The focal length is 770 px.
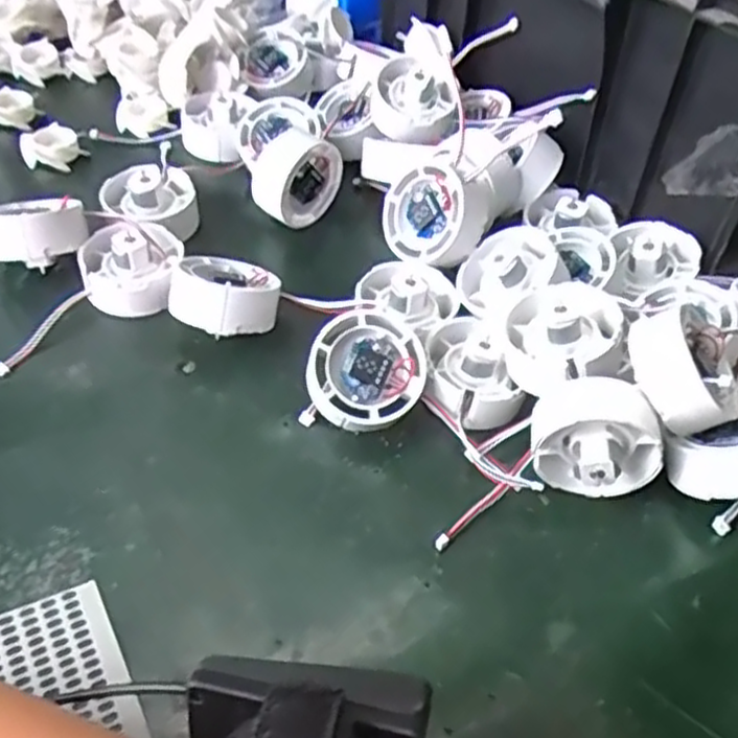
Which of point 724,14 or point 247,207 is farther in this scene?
point 247,207

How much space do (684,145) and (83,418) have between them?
351 millimetres

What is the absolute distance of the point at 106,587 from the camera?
1.031ft

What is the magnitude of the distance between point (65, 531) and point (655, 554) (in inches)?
9.95

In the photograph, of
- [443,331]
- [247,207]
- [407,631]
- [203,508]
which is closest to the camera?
[407,631]

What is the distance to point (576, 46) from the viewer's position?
1.846 feet

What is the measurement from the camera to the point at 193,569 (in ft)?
1.053

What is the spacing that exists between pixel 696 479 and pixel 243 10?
18.53 inches

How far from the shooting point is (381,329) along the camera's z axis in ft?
1.193

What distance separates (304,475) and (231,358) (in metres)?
0.084

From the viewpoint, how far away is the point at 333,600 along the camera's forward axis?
1.025ft

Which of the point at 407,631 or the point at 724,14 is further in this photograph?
the point at 724,14

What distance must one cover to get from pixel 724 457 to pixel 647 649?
89 mm

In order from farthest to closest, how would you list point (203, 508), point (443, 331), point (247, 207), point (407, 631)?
point (247, 207)
point (443, 331)
point (203, 508)
point (407, 631)

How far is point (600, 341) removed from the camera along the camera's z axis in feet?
1.179

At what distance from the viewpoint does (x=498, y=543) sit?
33.6cm

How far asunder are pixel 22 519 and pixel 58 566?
0.094ft

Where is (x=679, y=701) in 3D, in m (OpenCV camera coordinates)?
(0.114, 0.122, 0.282)

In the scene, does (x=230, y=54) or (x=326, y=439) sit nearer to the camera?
(x=326, y=439)

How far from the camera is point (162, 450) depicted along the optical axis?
1.180 ft

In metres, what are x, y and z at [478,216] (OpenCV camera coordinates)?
(0.057, -0.080, 0.406)

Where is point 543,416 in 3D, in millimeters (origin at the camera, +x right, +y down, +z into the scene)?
(78, 21, 346)

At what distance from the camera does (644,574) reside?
322 millimetres
